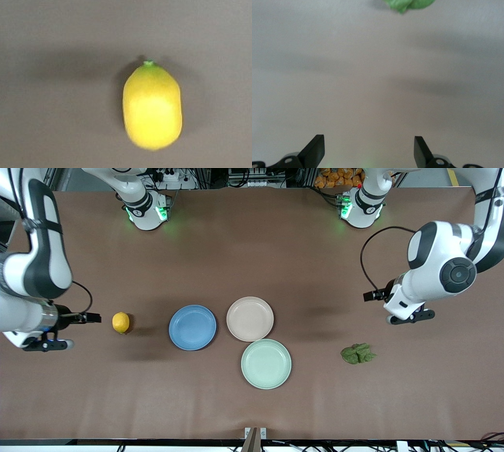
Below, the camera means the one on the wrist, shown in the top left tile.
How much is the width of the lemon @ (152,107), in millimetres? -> Approximately 57 millimetres
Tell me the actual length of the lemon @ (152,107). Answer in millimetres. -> Approximately 88 millimetres
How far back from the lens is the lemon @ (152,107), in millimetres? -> Approximately 349 millimetres
